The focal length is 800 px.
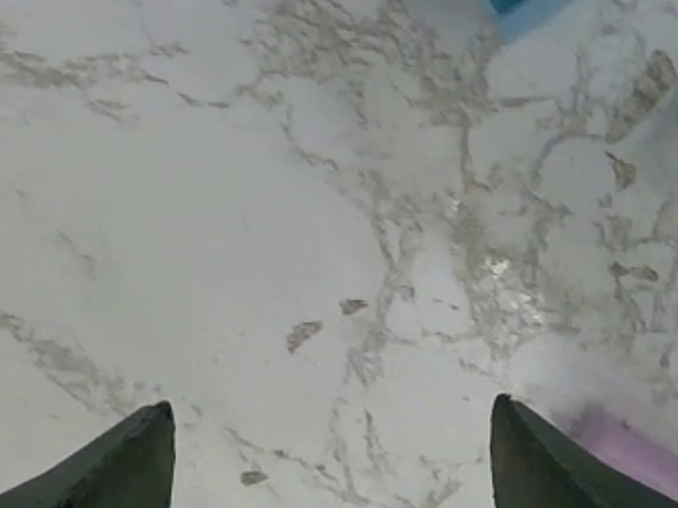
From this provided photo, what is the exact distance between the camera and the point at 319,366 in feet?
0.890

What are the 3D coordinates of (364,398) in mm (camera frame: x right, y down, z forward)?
(9, 49, 270)

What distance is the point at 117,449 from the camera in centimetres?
11.3

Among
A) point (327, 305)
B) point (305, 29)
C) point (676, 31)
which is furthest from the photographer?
point (327, 305)

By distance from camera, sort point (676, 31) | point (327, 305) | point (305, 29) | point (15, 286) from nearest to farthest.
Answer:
point (676, 31) < point (305, 29) < point (327, 305) < point (15, 286)

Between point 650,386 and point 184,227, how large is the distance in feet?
0.518

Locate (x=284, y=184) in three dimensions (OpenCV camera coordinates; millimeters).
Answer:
(-17, -22, 258)

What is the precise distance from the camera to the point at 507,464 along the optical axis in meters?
0.131

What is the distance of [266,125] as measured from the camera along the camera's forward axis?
0.254 meters

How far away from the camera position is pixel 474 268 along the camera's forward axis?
0.817ft

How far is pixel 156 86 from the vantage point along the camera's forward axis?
26.0 cm

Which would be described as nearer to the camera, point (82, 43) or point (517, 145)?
point (517, 145)

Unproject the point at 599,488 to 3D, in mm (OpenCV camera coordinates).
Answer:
(32, 29, 98)

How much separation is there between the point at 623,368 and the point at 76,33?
20.3cm

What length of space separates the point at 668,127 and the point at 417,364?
0.104 meters

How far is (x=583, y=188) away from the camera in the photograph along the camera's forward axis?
0.235m

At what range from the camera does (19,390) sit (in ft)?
1.006

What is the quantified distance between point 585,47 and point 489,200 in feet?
0.164

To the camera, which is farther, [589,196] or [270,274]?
[270,274]

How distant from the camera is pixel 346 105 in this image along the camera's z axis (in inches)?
9.69

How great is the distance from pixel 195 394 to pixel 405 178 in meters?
0.111

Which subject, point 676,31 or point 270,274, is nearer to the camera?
point 676,31
